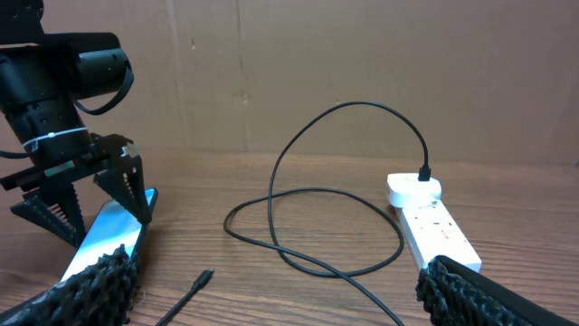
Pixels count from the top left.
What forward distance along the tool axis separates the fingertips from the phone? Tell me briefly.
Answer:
Close to 0.183 metres.
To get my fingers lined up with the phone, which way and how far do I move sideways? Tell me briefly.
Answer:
About 0.184 metres left, I think.
